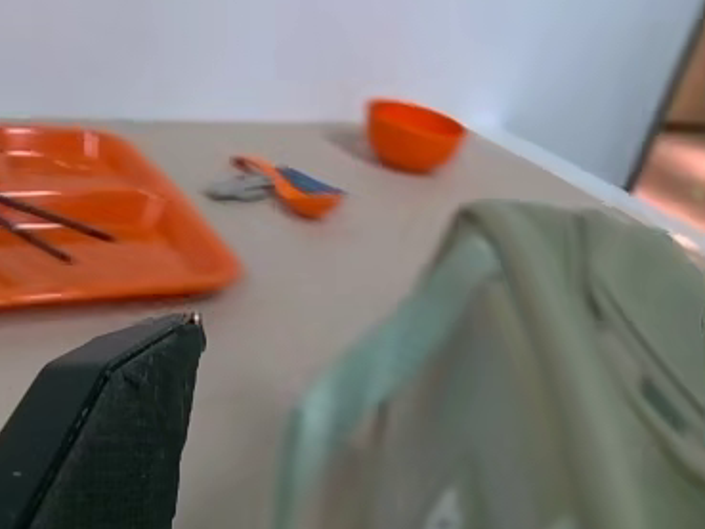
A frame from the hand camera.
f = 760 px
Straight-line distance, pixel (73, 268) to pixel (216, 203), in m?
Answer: It comes to 0.16 m.
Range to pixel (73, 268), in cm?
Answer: Maybe 44 cm.
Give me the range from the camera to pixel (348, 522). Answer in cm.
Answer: I'd estimate 29 cm.
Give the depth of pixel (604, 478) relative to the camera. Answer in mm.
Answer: Approximately 165 mm.
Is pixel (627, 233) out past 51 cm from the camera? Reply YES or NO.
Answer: NO
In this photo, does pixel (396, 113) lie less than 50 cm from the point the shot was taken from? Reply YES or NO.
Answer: NO
